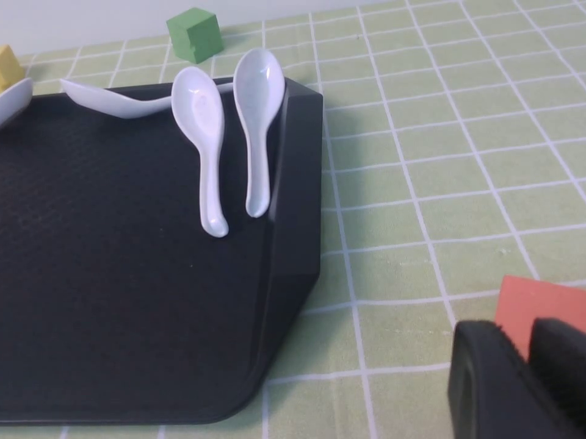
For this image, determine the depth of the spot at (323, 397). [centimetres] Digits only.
25.2

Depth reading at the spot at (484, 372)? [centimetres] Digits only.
9.0

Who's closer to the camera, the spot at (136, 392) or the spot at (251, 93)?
spot at (136, 392)

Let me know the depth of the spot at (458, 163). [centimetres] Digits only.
35.9

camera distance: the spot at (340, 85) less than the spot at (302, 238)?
no

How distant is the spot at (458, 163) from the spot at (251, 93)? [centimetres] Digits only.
16.0

